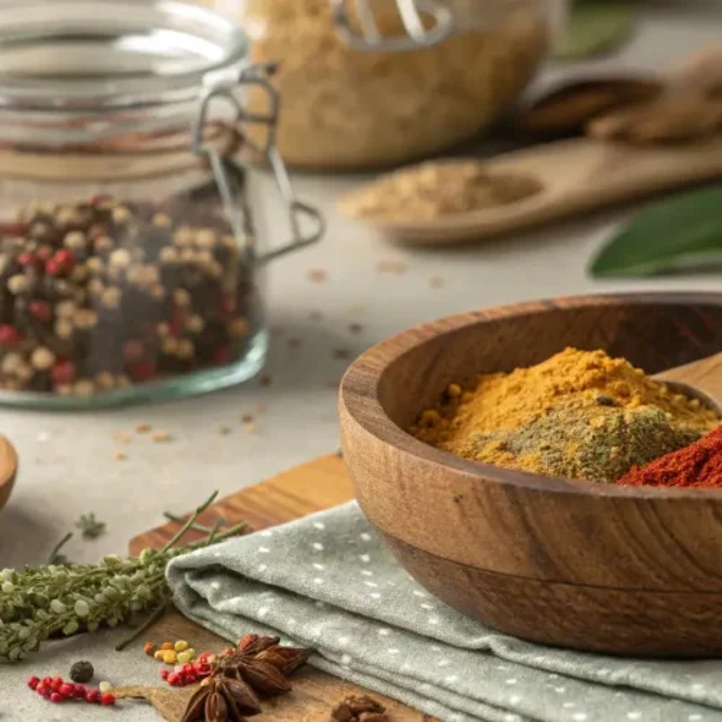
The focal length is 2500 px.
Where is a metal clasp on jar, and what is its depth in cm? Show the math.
Pixel: (264, 149)
Edge pixels: (224, 68), (283, 254)
Span in the image = sqrt((283 - 224)**2 + (254 - 68)**2) = 195 px
Real span ~ 5.9 cm
Distance from the camera = focal length * real span / span in the image = 2500 * 5.9 / 195 = 75.6 cm
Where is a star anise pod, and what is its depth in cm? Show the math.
Pixel: (263, 664)
Edge pixels: (220, 663), (302, 664)
Span in the image = sqrt((302 - 220)**2 + (664 - 663)**2) = 82 px
Real span ~ 1.9 cm
Distance from the camera = focal length * real span / span in the image = 2500 * 1.9 / 82 = 57.9 cm
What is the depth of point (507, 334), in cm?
62.5
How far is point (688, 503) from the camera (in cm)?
52.6
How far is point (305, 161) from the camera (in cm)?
95.8
